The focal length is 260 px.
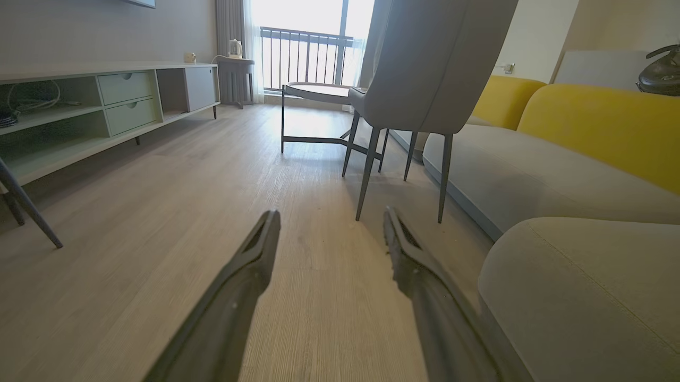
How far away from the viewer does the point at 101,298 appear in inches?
26.43

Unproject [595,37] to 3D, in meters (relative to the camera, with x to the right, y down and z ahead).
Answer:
(2.022, -1.136, 1.919)

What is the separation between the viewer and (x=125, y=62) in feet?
4.901

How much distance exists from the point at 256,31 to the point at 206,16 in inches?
25.72

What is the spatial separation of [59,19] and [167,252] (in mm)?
1534

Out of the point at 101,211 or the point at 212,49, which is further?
the point at 212,49

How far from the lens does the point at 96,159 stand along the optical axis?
4.886ft

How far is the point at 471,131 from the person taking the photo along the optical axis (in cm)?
145.5

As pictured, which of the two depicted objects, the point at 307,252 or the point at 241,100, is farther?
the point at 241,100

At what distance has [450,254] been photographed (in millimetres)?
992

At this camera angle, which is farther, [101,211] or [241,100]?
[241,100]

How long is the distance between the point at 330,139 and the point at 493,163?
1064 millimetres

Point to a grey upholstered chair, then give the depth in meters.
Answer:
(425, 64), 0.872 meters

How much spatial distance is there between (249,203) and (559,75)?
2.412 metres

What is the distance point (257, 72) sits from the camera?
12.037 feet

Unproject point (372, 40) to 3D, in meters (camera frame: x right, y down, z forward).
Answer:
(0.401, -1.683, 3.072)

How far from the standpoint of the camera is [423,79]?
90.1 cm

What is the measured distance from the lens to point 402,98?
37.32 inches
